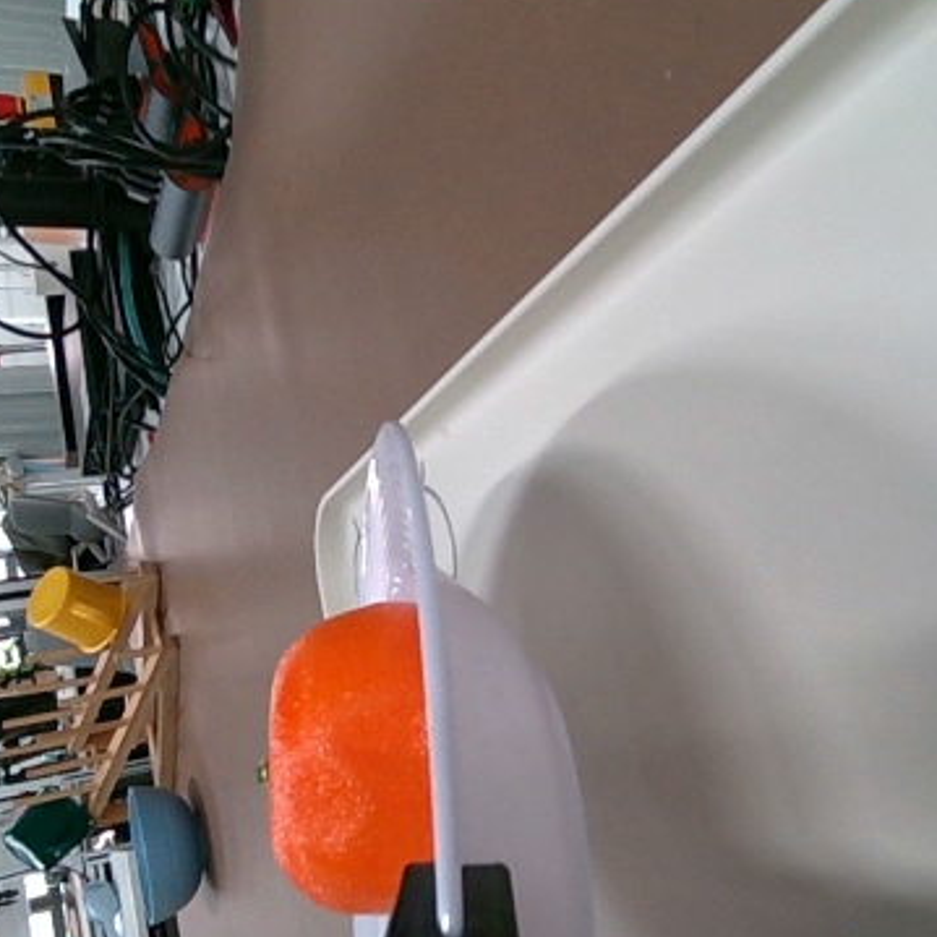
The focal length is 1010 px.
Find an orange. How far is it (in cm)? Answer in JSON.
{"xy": [348, 695], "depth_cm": 20.4}
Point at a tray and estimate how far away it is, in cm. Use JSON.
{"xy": [857, 481], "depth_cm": 18.0}
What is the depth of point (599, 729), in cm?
26.9
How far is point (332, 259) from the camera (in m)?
0.434
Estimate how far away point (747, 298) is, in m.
0.199
